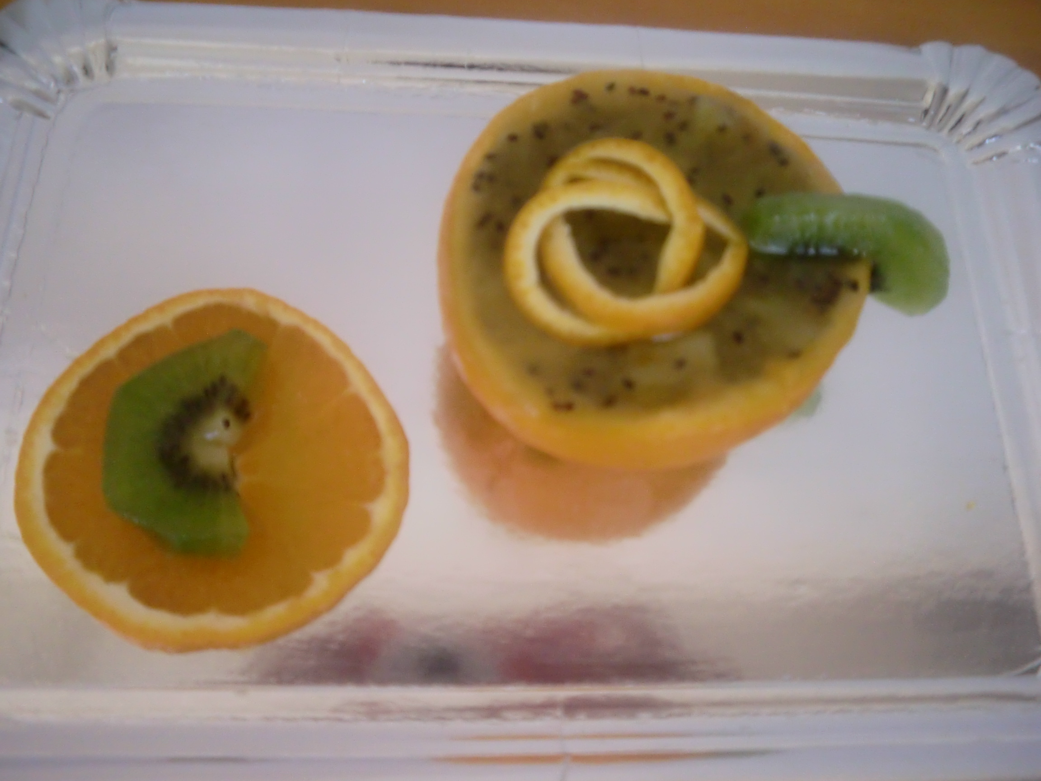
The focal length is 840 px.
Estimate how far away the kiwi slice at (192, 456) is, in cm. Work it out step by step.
Opposite edges: (230, 329), (228, 553)
True size: about 4.6 cm
Size in the image = sqrt((230 - 228)^2 + (553 - 329)^2) = 224 px
Depth = focal length * true size / size in the image = 840 * 4.6 / 224 = 17.2 cm
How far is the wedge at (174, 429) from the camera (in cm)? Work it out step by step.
Opposite edges: (209, 338), (209, 555)
True size: about 4.4 cm
Size in the image = 555 - 338 = 217 px
Depth = focal length * true size / size in the image = 840 * 4.4 / 217 = 17.0 cm
